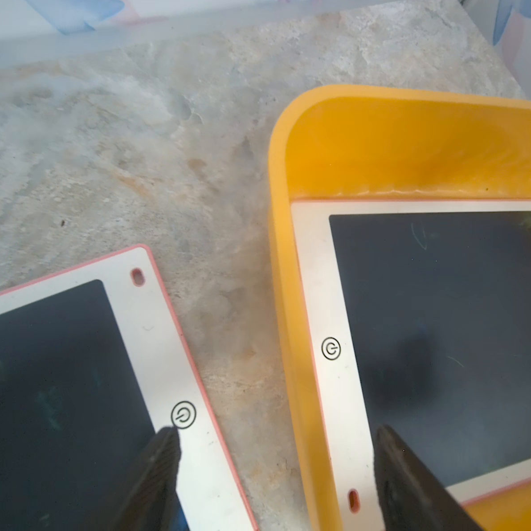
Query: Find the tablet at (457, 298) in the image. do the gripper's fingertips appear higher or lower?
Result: lower
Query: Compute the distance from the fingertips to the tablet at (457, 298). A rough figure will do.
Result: 185 mm
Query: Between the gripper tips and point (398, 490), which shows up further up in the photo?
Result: the gripper tips
